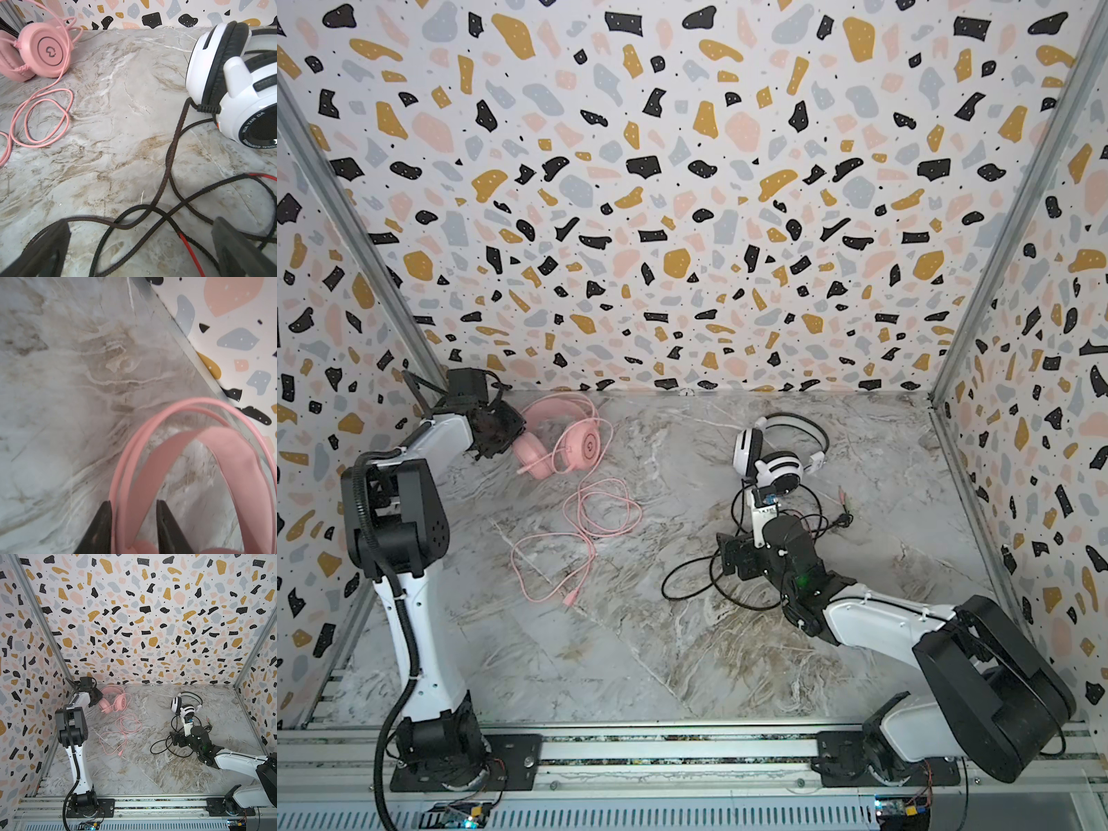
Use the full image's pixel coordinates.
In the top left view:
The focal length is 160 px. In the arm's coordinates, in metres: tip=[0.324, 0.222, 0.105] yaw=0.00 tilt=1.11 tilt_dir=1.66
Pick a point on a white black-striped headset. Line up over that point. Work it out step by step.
White black-striped headset: at (270, 96)
Where the gripper would land: (155, 240)
Gap right in the picture ~ 0.114 m
Gap up in the picture ~ 0.089 m
Picture right, in the arm's axes = (cos(yaw), sin(yaw)) = (cos(0.00), sin(0.00)) = (1.000, 0.000)
Picture up, in the arm's axes = (-sin(yaw), cos(yaw)) = (0.000, 1.000)
Move = gap right * picture right + gap up * picture up = 0.114 * (1.000, 0.000) + 0.089 * (0.000, 1.000) = (0.114, 0.089) m
Target = tip + move = (0.324, 0.222) + (0.114, 0.089) = (0.438, 0.311) m
Length of the move = sqrt(0.114**2 + 0.089**2) = 0.145 m
Already lined up (within 0.02 m)? 0.145 >= 0.02, so no
